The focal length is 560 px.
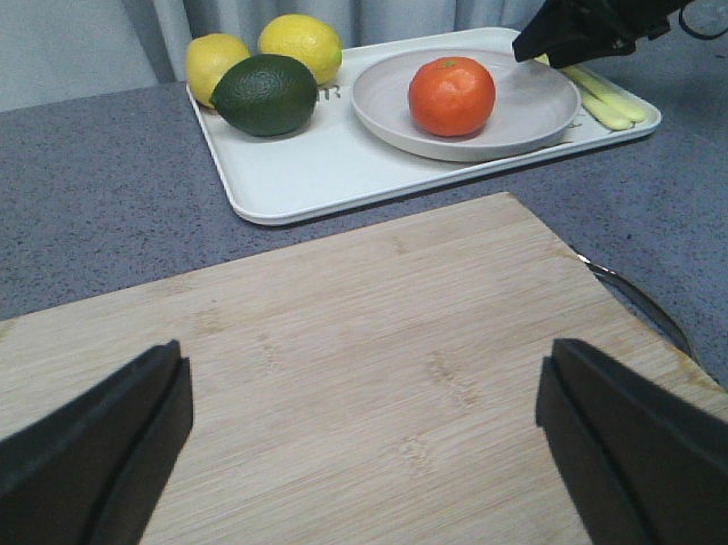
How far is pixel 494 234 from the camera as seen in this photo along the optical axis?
1.169ft

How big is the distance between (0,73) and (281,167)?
10.81 inches

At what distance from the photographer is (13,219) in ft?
1.28

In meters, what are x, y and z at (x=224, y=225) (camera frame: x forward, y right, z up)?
(0.385, -0.095, 0.032)

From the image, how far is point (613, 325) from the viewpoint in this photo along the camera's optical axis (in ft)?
0.99

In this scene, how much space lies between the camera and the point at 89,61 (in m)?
0.51

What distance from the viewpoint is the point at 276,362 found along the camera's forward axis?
0.926 feet

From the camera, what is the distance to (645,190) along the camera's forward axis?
420 millimetres

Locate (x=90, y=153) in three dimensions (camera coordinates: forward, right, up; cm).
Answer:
(45.2, -21.9, 9.5)

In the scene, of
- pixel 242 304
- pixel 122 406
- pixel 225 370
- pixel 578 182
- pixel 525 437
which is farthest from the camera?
pixel 578 182

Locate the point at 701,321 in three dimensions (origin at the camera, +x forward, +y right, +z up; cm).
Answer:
(32.5, 19.2, -2.8)

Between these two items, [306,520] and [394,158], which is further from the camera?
[394,158]

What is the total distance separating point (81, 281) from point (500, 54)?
1.422 ft

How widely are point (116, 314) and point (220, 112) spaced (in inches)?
8.02

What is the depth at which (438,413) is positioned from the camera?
0.26 metres

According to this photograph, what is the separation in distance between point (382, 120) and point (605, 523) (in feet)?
1.43

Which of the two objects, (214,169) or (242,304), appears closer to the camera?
(242,304)

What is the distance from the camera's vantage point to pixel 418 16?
1.998ft

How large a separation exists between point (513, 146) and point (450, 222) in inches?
3.84

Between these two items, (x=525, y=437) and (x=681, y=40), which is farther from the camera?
(x=681, y=40)

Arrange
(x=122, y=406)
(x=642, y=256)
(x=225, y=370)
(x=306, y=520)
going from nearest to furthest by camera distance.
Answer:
(x=122, y=406), (x=306, y=520), (x=225, y=370), (x=642, y=256)

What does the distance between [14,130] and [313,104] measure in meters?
0.26

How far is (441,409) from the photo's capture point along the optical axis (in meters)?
0.26
